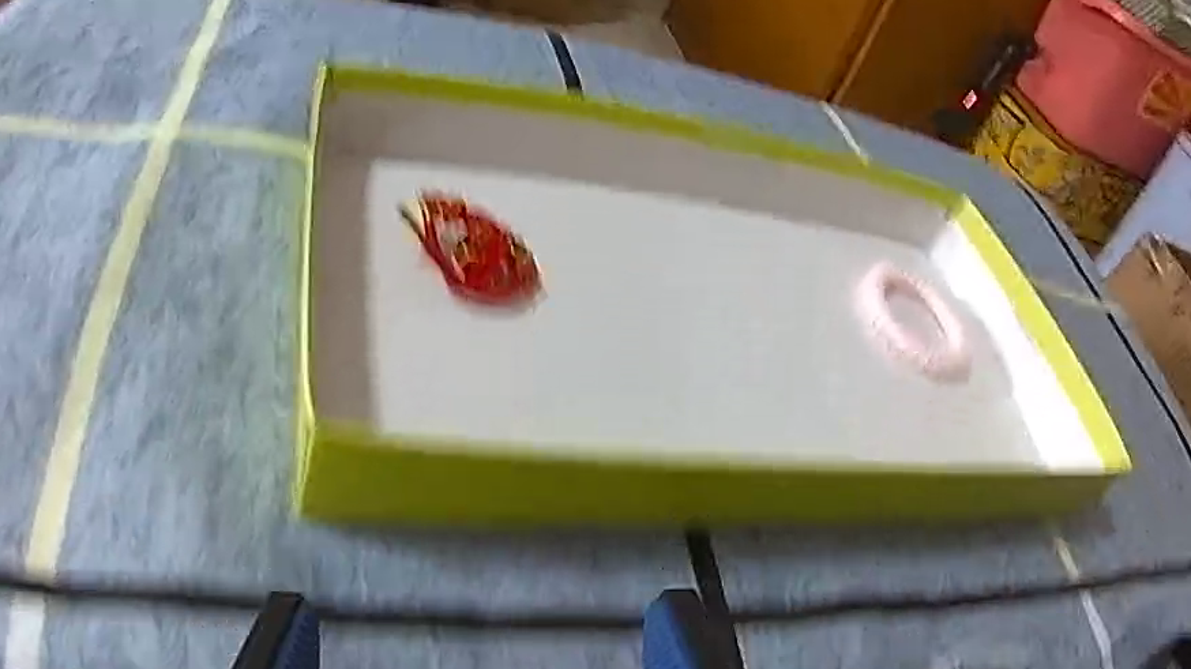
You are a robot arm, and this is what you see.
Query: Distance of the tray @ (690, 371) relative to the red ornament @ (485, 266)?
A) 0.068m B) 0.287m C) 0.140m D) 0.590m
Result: A
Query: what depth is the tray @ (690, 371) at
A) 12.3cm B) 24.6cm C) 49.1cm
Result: B
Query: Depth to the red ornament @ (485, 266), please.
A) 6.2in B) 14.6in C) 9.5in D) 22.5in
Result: C
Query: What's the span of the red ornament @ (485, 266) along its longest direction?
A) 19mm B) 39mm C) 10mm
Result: B
